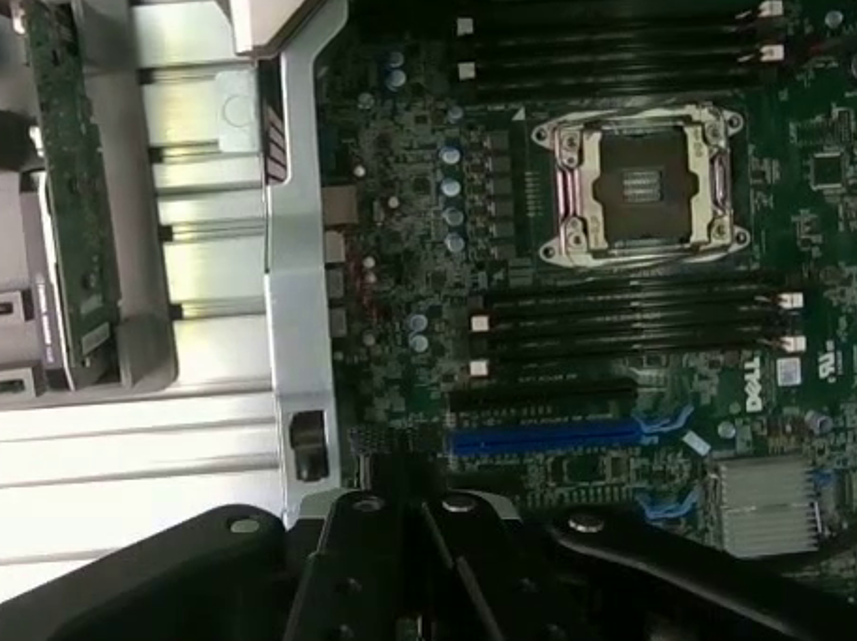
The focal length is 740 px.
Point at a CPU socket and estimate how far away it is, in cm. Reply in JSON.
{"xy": [644, 184], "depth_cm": 35.0}
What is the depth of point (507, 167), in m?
0.35
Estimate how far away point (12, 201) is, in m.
0.36
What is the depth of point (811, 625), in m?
0.08
